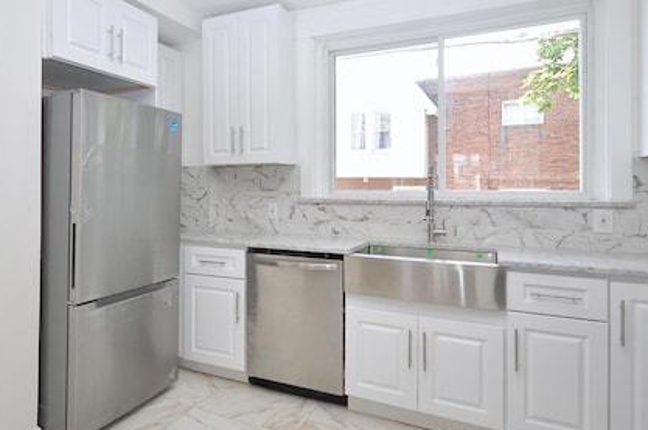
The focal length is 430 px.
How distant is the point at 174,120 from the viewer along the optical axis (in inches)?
92.7

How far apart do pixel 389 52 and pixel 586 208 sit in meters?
1.50

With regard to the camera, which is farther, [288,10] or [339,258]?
[288,10]

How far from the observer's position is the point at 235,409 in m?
2.38

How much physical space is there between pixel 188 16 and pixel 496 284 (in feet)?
8.13

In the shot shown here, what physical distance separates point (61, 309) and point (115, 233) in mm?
417

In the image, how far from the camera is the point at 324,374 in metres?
2.46

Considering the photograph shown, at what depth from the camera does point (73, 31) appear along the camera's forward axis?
1.94 m

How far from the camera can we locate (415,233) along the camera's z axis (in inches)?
110

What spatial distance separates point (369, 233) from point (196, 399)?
1442 mm

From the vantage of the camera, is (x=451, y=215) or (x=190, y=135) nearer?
(x=451, y=215)

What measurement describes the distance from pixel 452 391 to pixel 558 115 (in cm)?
166

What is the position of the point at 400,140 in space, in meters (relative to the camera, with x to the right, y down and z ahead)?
(0.49, -0.51, 2.97)

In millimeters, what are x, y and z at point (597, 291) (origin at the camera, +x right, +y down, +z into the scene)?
(1119, 305, 2012)

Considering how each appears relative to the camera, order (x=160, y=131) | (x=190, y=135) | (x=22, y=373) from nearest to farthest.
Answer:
(x=22, y=373) → (x=160, y=131) → (x=190, y=135)

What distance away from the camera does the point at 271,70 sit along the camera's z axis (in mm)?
2738

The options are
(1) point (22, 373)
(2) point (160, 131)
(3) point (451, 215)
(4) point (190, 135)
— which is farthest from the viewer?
(4) point (190, 135)

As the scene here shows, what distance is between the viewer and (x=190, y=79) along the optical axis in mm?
3158

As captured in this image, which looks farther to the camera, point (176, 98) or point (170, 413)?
point (176, 98)

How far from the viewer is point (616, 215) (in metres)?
2.47

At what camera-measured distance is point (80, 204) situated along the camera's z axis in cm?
183

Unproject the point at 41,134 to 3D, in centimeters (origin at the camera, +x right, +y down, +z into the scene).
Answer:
(-135, -38, 187)

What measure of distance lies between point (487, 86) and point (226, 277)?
1.99 m
